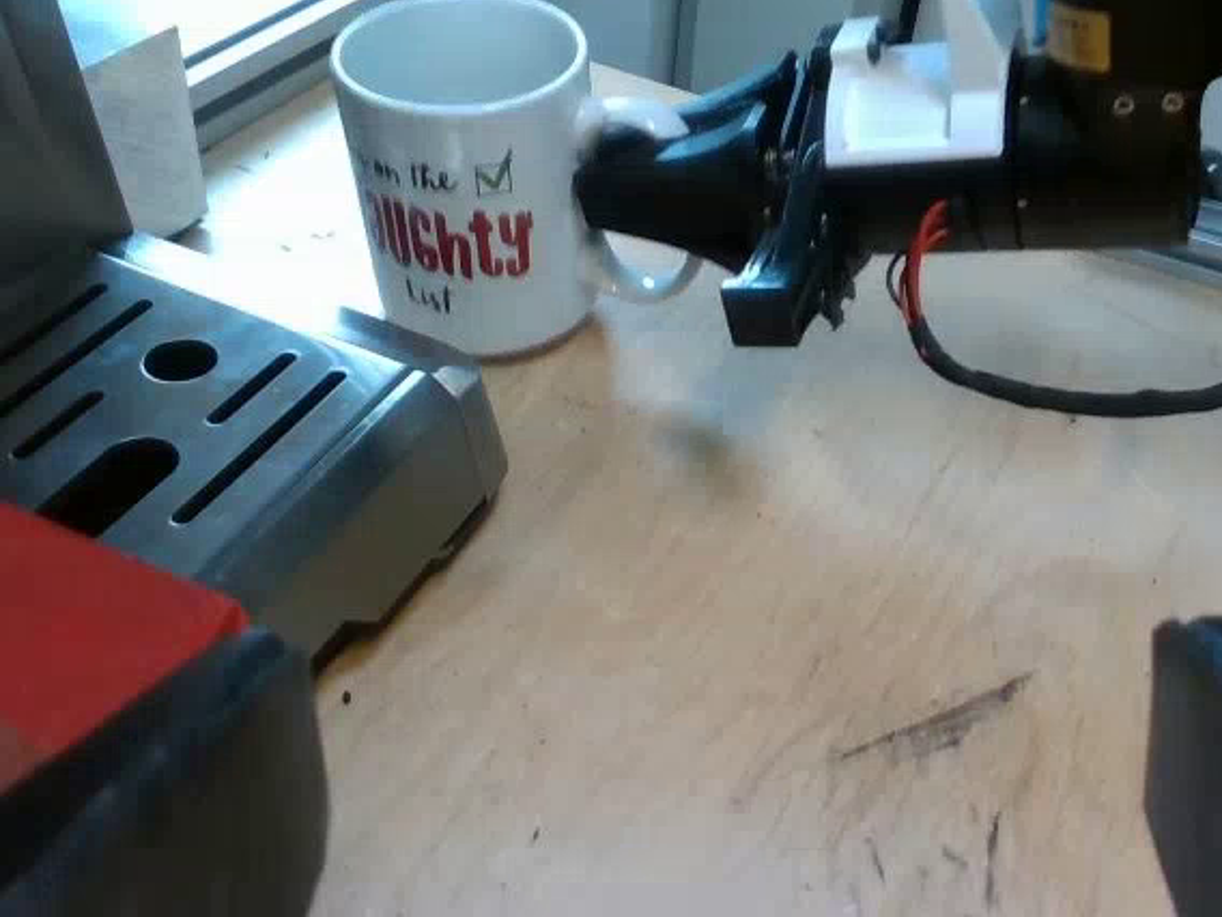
The small yellow sticker near 1081,35 is roughly 0.015 m across.
The distance from the camera to the small yellow sticker near 1081,35 comes out to 0.329 m.
